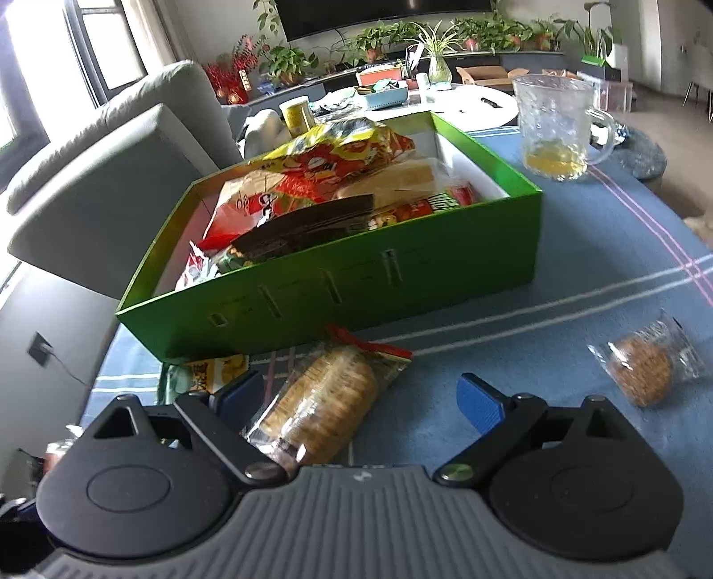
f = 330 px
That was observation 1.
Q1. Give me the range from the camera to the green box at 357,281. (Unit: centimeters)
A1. 18.0 cm.

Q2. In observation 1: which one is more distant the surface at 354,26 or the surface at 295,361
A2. The surface at 354,26.

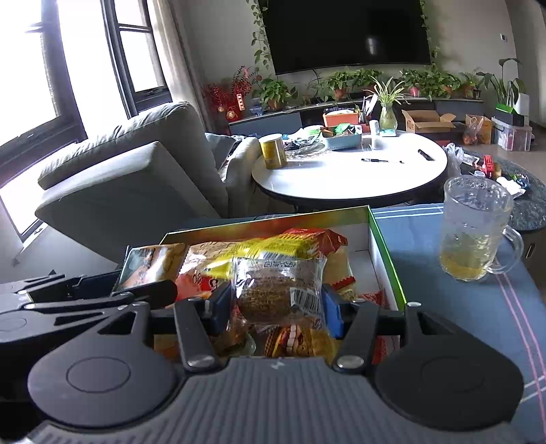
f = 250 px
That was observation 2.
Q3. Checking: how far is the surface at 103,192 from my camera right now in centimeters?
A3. 47.0 cm.

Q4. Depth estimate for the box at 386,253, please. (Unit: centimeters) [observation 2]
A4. 21.8 cm.

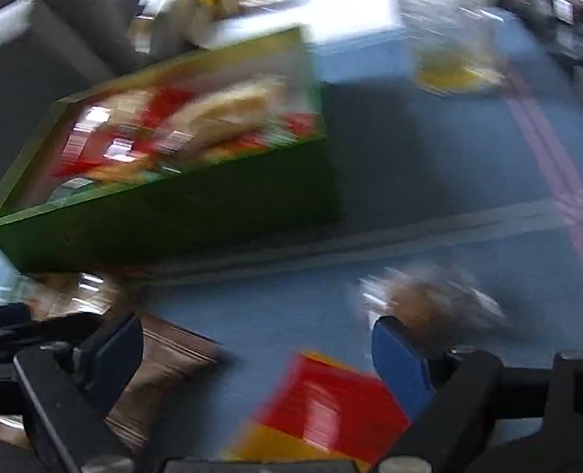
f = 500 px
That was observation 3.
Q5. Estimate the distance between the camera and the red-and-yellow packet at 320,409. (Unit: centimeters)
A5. 20.4 cm.

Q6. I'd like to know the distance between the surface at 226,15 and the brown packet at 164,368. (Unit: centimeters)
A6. 93.8 cm.

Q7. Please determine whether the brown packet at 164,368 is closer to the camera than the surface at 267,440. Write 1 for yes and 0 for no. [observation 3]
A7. 0

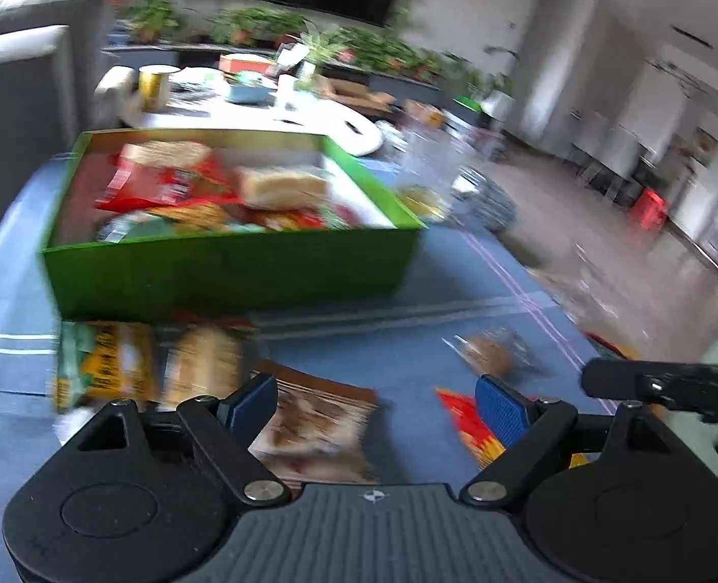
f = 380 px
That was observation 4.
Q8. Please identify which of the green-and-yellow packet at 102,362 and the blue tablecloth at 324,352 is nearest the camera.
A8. The green-and-yellow packet.

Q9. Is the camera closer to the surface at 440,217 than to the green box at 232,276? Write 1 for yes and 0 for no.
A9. 0

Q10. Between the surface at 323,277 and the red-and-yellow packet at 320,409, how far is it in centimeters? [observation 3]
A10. 10.9 cm.

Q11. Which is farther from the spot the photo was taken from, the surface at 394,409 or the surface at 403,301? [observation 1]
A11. The surface at 403,301.

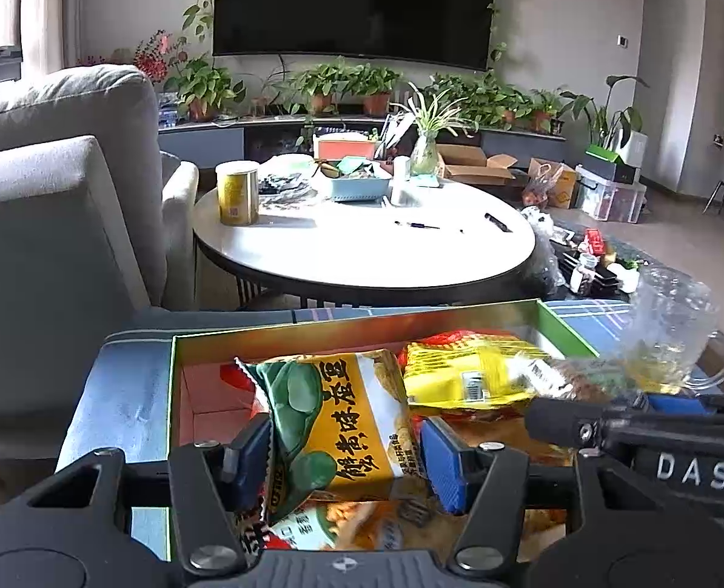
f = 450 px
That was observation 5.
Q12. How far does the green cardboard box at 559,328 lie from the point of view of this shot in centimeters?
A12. 31.8 cm.

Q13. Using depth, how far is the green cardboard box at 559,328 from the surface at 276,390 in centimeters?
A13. 24.7 cm.

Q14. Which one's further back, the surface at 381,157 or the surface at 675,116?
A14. The surface at 675,116.

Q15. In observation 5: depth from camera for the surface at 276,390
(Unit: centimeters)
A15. 14.4 cm.

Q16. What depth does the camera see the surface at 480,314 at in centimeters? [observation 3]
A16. 24.0 cm.

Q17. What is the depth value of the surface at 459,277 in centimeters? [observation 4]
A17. 37.8 cm.

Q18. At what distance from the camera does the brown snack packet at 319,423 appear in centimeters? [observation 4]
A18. 19.4 cm.

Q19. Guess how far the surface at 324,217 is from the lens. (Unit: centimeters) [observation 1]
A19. 16.4 cm.

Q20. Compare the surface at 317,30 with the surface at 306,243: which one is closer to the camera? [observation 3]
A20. The surface at 306,243.

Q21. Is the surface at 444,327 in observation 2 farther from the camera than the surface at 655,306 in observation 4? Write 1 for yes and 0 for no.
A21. 0

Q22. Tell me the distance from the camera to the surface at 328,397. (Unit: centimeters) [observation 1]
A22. 15.5 cm.

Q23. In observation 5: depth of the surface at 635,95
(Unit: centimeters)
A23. 289.4 cm.

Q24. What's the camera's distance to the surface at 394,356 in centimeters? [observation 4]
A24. 27.1 cm.

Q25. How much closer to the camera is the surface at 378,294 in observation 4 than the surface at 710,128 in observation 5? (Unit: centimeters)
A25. 284.3 cm.

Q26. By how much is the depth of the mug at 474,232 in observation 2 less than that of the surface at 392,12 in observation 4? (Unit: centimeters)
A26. 207.2 cm.

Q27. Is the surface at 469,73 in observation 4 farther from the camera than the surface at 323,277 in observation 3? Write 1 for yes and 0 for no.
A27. 1

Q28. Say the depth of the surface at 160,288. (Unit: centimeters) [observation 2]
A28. 14.5 cm.

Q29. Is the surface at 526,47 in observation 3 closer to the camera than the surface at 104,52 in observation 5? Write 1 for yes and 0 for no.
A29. 1

